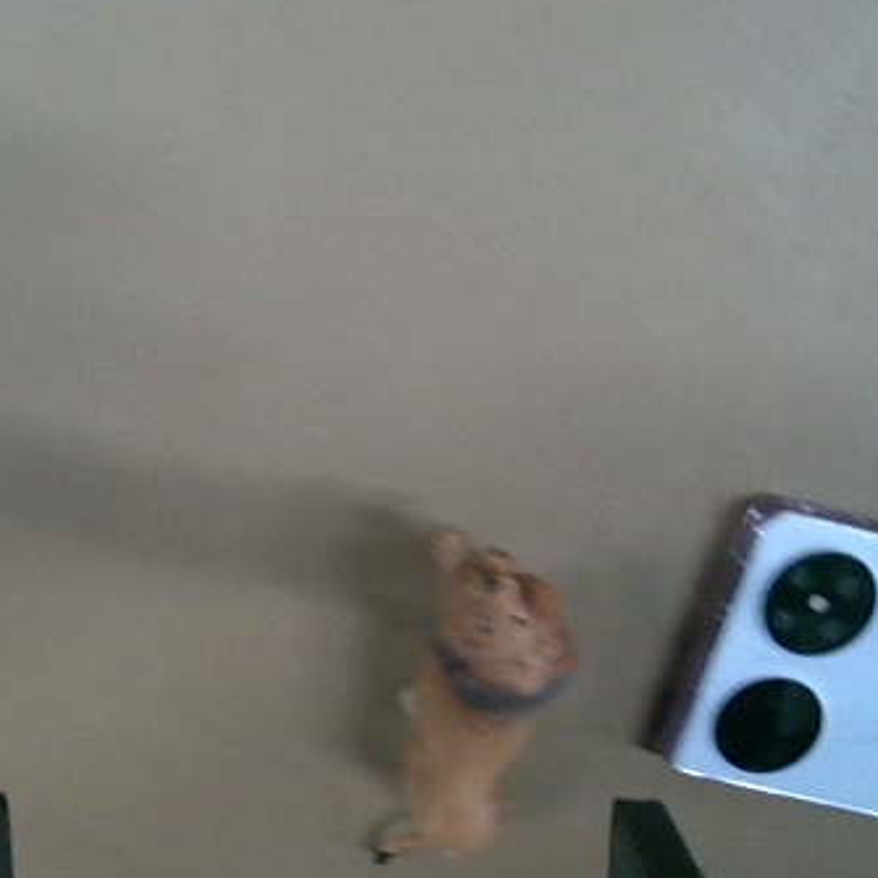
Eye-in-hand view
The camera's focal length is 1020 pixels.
[request] If the phone at <837, 661> started tipping sideways toward the lion statue at <474, 690>, which side of the phone at <837, 661>, right or left as the camera sees it, would need a brace?
[reply] left
[request] Measured horizontally, which is nearer the right border of the photo: the phone at <837, 661> or the lion statue at <474, 690>?
[reply] the phone
